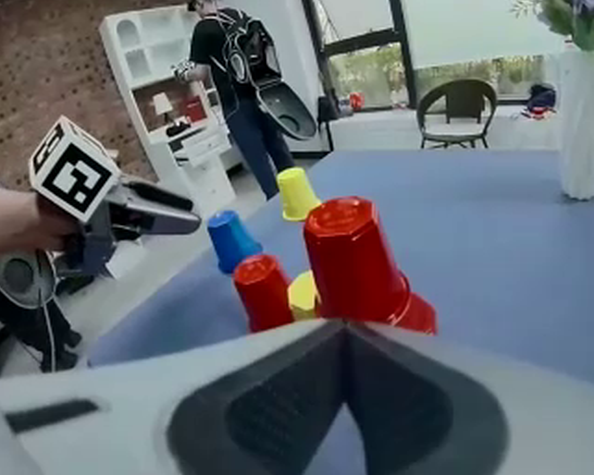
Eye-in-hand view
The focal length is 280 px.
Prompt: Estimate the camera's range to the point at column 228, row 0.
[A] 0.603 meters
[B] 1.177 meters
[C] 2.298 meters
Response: C

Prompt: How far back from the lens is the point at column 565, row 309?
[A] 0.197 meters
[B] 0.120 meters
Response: A

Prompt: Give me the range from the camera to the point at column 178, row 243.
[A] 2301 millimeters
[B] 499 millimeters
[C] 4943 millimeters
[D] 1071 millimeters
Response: A

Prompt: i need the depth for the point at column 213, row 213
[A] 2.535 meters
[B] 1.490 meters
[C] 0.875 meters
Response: A

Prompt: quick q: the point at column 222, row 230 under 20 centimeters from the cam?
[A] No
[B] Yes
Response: A

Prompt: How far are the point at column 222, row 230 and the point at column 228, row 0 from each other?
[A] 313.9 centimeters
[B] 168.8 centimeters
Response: A

